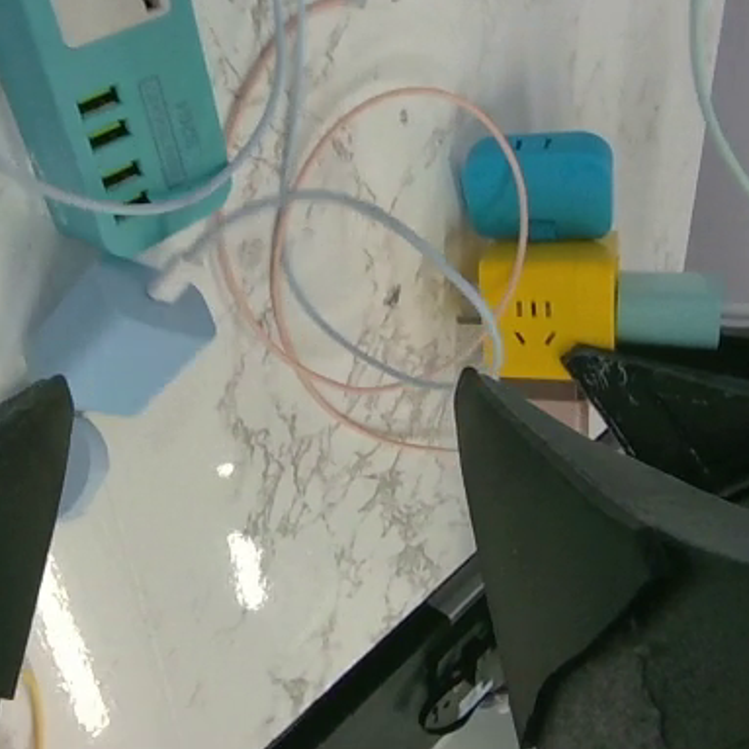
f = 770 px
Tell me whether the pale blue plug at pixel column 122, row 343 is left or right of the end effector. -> Left.
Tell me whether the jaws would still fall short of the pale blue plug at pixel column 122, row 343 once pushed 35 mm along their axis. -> Yes.
